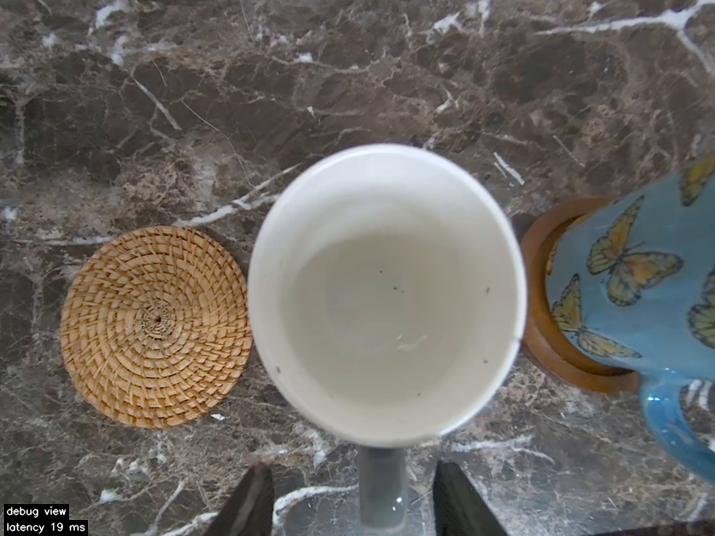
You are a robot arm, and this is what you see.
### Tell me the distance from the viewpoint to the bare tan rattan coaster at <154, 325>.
About 8 inches

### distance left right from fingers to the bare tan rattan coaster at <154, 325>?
Left: 4 inches

